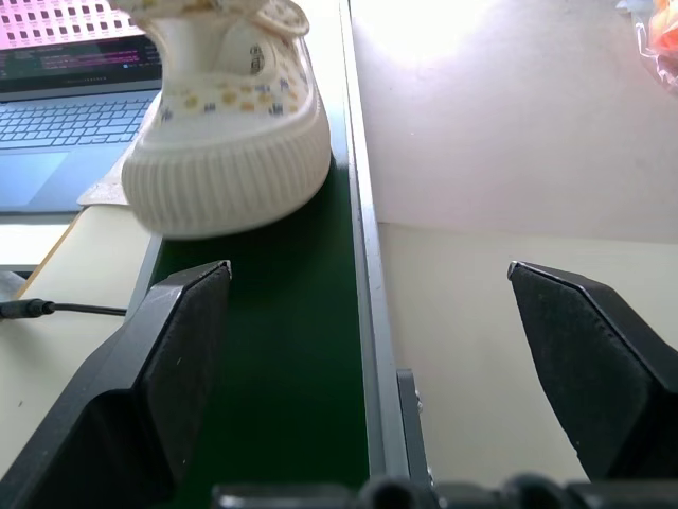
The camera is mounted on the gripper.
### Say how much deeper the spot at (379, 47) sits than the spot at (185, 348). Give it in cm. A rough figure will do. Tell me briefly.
By about 28 cm.

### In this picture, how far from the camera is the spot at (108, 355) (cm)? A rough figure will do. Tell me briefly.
About 6 cm from the camera.

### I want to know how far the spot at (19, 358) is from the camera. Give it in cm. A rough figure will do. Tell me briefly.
Estimated at 21 cm.

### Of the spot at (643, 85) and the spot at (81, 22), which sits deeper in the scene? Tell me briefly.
The farther one is the spot at (81, 22).

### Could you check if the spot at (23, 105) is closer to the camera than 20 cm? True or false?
false

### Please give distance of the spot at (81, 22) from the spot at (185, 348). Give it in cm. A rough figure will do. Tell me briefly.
Best guess: 52 cm.

